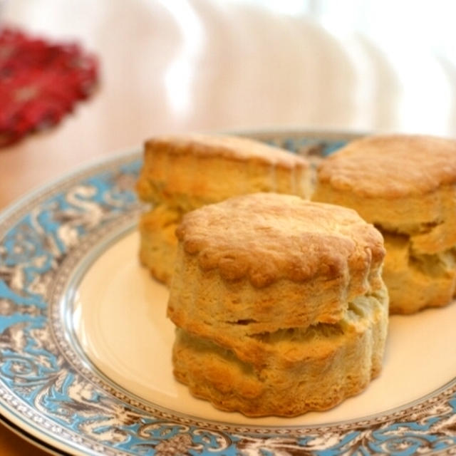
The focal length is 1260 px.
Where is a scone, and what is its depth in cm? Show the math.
Pixel: (276, 304)
Edge pixels: (257, 193), (298, 413)
Apparent size = √((298 - 257)² + (413 - 193)²) = 224 px
Physical size ≈ 6.4 cm
Distance from the camera = focal length × physical size / apparent size = 1260 × 6.4 / 224 = 36.0 cm
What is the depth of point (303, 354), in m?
0.354
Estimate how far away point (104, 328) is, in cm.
40.7
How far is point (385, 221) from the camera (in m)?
0.396
